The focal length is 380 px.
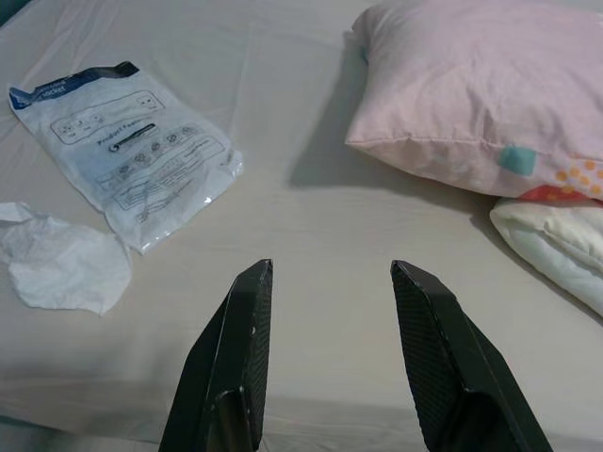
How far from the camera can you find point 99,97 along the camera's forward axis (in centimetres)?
52.8

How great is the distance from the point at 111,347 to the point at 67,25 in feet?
1.853

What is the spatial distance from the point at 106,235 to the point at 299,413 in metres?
0.260

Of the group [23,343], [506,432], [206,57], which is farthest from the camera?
[206,57]

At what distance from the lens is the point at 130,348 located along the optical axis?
0.347 m

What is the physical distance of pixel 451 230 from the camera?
449 mm

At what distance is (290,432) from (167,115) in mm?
414

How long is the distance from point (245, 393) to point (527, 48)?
482mm

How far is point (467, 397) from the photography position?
0.066 m

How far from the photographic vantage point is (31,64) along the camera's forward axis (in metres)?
0.563

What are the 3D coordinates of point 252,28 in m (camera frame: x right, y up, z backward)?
(-0.091, 0.348, -0.688)

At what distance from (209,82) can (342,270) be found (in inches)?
14.24

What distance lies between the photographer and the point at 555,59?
1.344 feet

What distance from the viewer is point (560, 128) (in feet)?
1.232

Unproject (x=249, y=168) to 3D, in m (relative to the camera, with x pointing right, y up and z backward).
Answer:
(-0.066, 0.068, -0.477)

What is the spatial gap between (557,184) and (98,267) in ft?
1.512

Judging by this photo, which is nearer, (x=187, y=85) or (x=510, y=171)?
(x=510, y=171)

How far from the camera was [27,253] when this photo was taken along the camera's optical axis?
364 mm

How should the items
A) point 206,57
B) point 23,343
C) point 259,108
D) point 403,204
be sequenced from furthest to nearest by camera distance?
point 206,57 > point 259,108 > point 403,204 > point 23,343

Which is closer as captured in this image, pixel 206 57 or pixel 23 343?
pixel 23 343

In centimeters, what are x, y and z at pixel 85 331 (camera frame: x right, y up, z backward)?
(-19.7, -9.8, -35.0)

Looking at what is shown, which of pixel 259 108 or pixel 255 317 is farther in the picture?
pixel 259 108

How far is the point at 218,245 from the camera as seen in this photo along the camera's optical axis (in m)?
0.410
